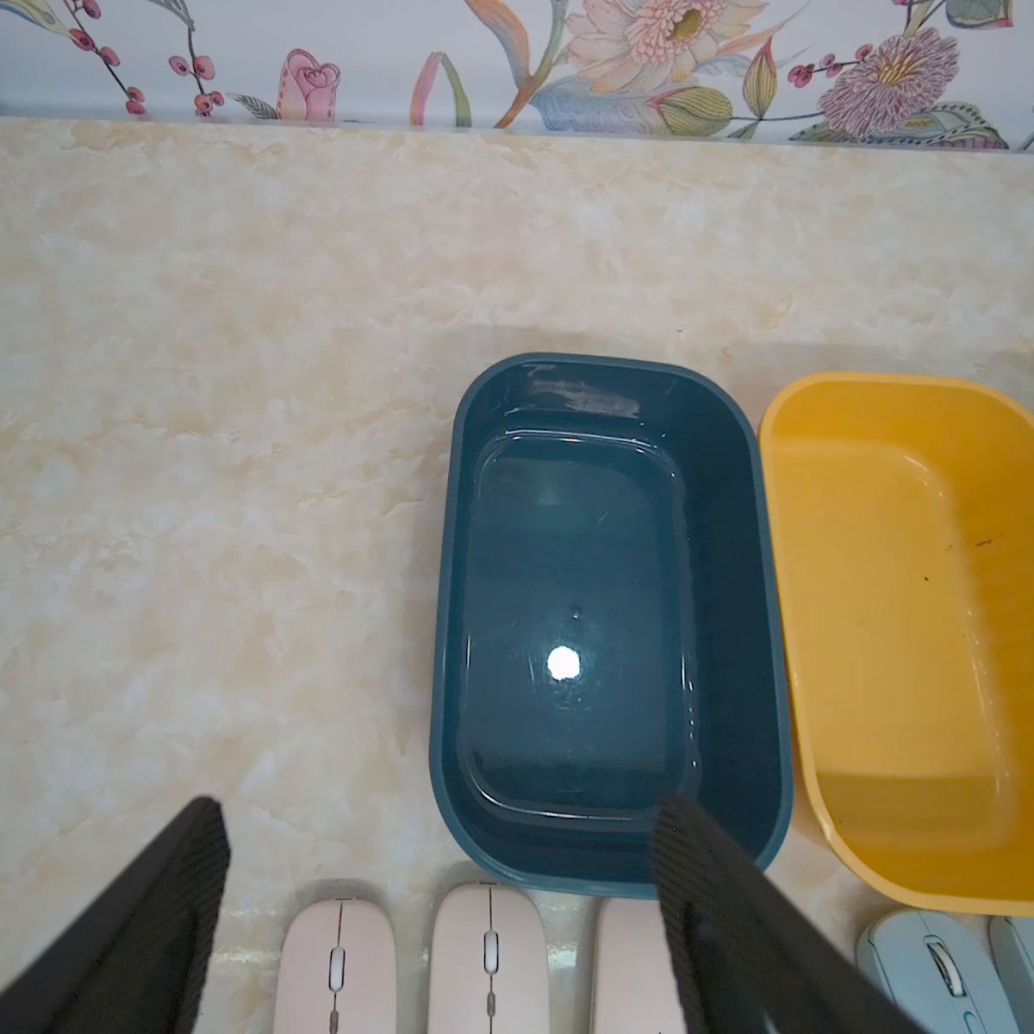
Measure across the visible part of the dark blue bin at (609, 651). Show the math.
True span ≈ 24.7 cm
Edges: (604, 895), (634, 361)
Span in the image = sqrt((634 - 604)^2 + (895 - 361)^2) = 535 px
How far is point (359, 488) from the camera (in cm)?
36.4
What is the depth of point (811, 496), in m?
0.37
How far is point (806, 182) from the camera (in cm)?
45.5
